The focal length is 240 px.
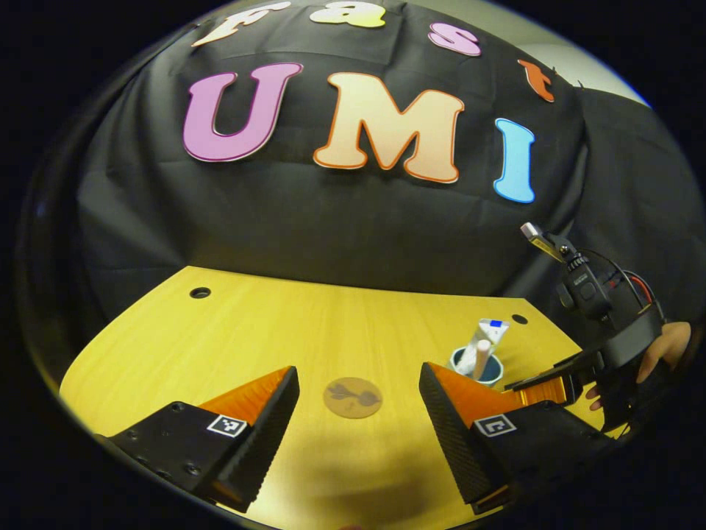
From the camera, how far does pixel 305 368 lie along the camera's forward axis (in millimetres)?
332

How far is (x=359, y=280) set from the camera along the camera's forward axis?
0.629m

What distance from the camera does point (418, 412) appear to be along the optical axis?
0.269 metres

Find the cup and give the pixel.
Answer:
(476, 364)

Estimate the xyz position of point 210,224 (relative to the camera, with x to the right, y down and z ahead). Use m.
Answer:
(-0.353, -0.114, 0.501)

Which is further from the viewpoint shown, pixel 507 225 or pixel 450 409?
pixel 507 225

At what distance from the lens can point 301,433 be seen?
21.6cm

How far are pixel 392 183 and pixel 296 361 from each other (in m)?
0.460

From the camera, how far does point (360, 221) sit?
1.793 ft

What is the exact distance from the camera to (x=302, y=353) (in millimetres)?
363

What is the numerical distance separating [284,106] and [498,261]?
76.0cm

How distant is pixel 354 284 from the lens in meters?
0.634

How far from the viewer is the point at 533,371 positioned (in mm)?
343

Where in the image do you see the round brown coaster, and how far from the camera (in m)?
(352, 397), 0.291 m

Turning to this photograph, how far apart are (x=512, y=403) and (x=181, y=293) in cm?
59.8

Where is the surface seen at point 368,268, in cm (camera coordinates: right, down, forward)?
(3.9, 1.0, 61.3)

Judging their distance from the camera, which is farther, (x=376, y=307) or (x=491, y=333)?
(x=376, y=307)

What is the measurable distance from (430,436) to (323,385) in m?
0.178

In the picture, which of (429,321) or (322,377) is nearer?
(322,377)
